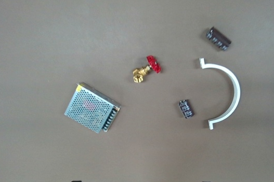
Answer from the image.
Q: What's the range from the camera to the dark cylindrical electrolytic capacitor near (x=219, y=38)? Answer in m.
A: ~0.496 m
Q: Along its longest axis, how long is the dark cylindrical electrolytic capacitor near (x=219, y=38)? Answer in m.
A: ~0.066 m
